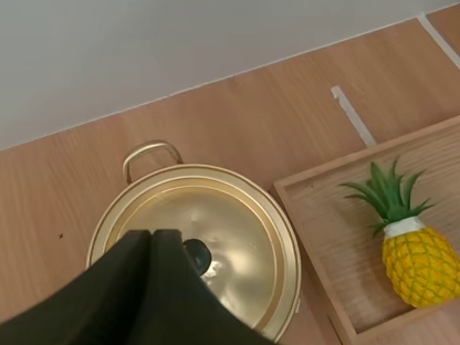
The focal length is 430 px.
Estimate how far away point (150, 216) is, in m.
0.367
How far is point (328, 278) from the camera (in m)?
0.401
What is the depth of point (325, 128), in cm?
48.7
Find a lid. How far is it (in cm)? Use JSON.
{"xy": [225, 239], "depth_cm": 35.3}
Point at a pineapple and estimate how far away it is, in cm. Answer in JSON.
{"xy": [418, 254], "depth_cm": 35.7}
